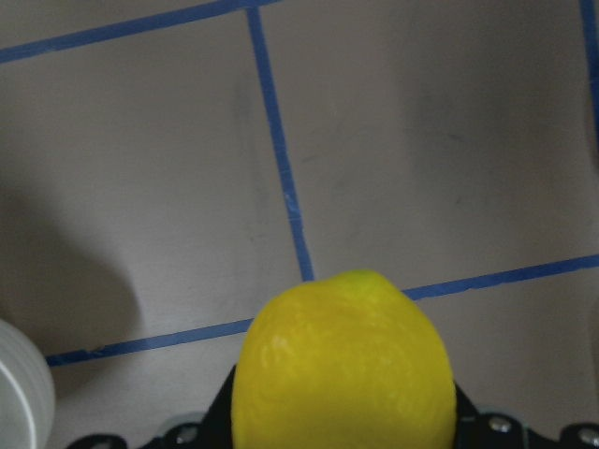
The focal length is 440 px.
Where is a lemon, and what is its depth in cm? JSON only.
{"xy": [343, 369], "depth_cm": 13.7}
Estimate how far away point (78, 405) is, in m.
0.365
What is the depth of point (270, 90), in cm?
32.6
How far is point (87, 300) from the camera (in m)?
0.351
